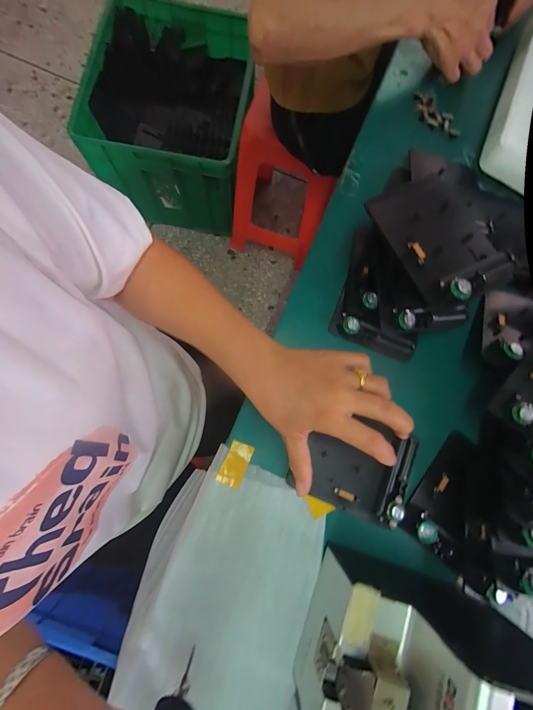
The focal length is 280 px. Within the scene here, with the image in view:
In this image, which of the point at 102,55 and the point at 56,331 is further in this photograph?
the point at 102,55

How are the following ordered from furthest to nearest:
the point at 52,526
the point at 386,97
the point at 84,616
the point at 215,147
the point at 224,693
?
the point at 215,147, the point at 84,616, the point at 386,97, the point at 224,693, the point at 52,526

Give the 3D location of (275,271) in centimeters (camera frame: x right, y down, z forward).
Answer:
(3.5, -33.4, 113.6)

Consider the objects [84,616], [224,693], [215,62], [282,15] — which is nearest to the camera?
[224,693]

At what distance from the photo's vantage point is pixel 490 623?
0.267 metres

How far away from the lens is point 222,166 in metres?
0.845

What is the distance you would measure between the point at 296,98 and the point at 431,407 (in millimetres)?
641

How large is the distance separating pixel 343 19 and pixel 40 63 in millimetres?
1732

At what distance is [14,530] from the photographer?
15.7 centimetres

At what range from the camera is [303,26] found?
0.387 m

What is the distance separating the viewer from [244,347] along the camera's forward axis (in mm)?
252

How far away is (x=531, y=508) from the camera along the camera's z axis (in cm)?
27.0

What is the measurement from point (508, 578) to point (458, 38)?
0.659m

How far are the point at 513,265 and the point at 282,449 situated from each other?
0.311m

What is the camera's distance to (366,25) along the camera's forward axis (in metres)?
0.381

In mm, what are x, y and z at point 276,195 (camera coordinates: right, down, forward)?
(43, -695, 1249)

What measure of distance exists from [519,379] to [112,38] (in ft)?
4.658

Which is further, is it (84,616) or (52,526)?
(84,616)

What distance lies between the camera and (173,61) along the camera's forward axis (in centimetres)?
97.6

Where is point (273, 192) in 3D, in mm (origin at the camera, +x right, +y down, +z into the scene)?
(31, -707, 1249)

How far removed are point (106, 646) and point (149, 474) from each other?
381 mm

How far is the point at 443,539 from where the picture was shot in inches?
11.99

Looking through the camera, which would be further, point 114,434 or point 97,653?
point 97,653
